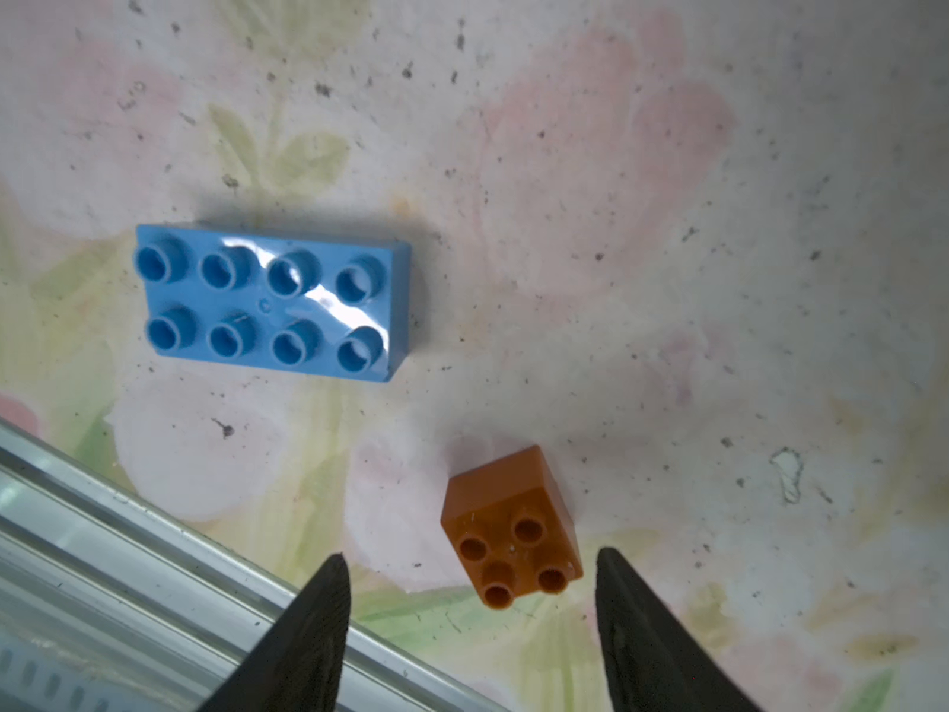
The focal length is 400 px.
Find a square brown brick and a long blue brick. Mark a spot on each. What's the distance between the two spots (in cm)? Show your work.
Square brown brick: at (512, 531), depth ≈ 10.6 cm
Long blue brick: at (274, 299), depth ≈ 9.8 cm
Gap across the image ≈ 8.2 cm
Depth gap = 10.6 - 9.8 = 0.8 cm
Straight-line distance = √(gap across the image² + depth gap²) = √(8.2² + 0.8²) = 8.2 cm
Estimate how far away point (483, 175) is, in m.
0.10
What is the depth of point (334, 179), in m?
0.11
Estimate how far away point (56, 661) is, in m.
0.17
